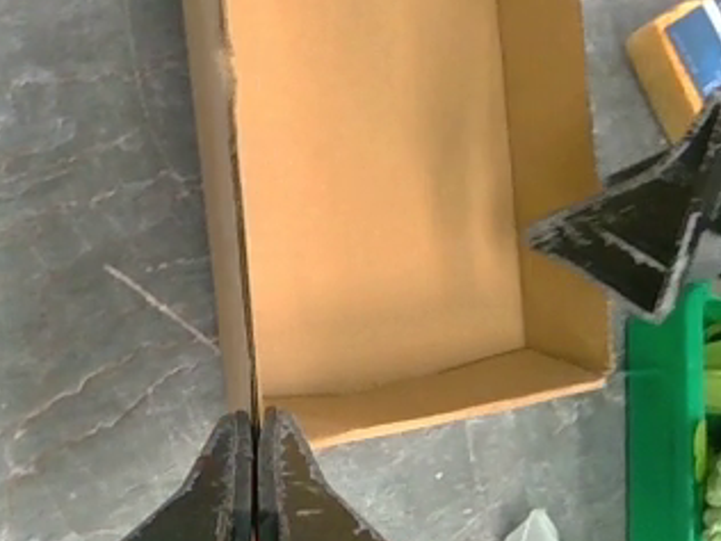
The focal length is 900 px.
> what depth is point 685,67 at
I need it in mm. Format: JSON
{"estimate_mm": 560}
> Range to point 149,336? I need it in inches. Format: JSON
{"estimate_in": 16.4}
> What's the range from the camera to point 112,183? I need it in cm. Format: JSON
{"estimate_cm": 42.0}
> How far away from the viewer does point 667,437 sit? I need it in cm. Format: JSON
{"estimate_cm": 50.3}
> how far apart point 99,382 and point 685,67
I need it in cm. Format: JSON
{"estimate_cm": 39.1}
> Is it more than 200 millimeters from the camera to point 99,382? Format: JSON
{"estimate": true}
